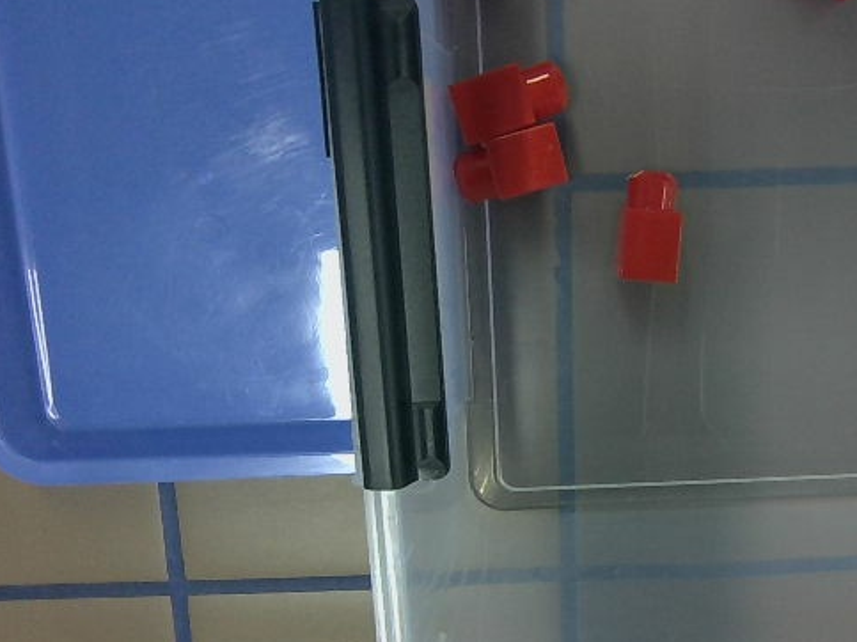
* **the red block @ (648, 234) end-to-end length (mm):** 57
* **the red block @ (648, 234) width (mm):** 31
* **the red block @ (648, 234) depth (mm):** 429
